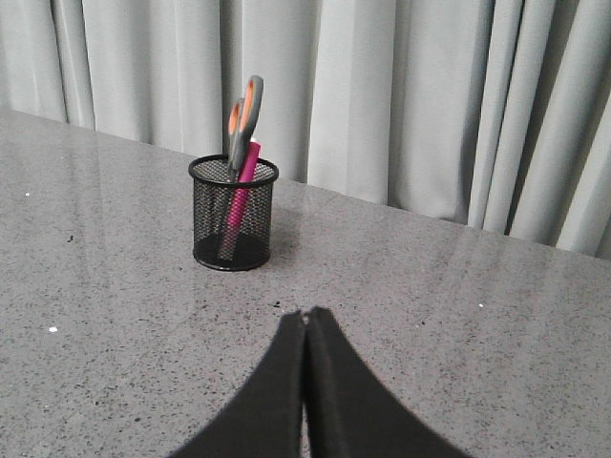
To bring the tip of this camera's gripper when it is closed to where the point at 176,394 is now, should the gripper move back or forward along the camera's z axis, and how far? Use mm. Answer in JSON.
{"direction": "forward", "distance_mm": 205}

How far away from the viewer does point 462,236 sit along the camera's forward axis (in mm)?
601

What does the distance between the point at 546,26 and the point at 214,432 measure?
0.618 metres

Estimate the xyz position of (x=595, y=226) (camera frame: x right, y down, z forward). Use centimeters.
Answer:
(36.4, 1.0, 60.0)

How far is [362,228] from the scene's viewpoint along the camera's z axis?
1.954 feet

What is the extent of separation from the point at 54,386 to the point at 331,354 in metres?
0.302

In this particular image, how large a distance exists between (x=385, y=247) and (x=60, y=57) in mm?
710

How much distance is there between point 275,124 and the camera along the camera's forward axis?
0.711 m

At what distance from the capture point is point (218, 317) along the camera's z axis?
40.4cm

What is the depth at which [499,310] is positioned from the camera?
455mm

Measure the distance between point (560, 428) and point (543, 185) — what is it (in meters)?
0.363

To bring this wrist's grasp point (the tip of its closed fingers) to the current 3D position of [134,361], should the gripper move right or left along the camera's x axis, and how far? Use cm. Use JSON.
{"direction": "left", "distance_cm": 13.0}

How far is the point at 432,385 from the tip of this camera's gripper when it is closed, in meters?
0.272

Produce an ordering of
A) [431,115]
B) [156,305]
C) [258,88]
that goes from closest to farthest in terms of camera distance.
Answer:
1. [156,305]
2. [258,88]
3. [431,115]

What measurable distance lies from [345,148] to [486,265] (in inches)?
10.05

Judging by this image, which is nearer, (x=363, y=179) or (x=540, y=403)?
(x=540, y=403)

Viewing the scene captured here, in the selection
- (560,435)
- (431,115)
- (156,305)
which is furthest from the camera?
(431,115)

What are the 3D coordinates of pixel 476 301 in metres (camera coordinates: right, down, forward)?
(0.166, 0.082, 0.465)

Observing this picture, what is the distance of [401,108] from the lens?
66.3 cm

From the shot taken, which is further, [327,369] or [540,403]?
[540,403]

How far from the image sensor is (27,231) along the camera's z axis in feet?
1.654

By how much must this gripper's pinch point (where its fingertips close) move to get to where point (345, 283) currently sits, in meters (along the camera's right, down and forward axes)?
(0.036, 0.034, 0.355)

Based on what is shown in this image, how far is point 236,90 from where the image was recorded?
0.744 m

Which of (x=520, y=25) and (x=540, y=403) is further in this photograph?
(x=520, y=25)

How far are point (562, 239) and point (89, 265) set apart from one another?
572 mm

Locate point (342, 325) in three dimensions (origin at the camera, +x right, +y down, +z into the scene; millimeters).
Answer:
(29, 94, 409)

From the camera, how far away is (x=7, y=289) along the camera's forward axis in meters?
0.411
